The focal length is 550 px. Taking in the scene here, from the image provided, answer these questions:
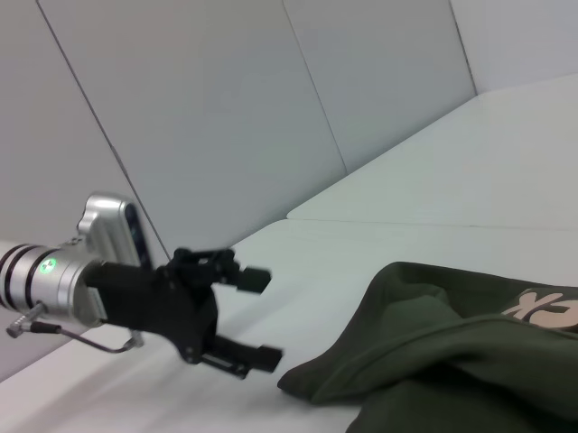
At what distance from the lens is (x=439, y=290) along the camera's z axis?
19.00 inches

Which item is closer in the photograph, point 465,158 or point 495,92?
point 465,158

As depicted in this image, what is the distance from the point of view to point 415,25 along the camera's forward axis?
112.6 cm

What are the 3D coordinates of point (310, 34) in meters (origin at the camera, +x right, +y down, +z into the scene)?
(0.029, -0.335, 1.001)

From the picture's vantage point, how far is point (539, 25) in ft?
3.399

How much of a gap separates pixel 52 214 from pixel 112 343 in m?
0.206

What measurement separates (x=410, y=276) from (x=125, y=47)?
1.859ft

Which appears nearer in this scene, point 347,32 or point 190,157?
point 190,157

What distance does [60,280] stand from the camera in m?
0.439

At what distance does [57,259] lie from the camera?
1.488 feet

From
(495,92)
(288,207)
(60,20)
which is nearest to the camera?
(60,20)

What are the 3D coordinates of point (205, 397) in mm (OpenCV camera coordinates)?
(-80, 162, 498)

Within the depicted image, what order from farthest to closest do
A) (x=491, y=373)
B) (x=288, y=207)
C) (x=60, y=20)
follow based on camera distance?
(x=288, y=207) → (x=60, y=20) → (x=491, y=373)

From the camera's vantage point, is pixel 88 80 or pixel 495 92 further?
pixel 495 92

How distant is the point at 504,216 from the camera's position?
0.597 metres

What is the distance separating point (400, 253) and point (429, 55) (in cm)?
67.3

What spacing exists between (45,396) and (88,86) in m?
0.428

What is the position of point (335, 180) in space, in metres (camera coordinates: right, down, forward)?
(0.079, -0.072, 1.052)

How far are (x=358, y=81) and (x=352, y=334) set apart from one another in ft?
2.272

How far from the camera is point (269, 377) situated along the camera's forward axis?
485 mm

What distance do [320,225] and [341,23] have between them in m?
0.432

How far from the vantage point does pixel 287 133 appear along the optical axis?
0.985 m

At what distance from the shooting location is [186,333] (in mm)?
439
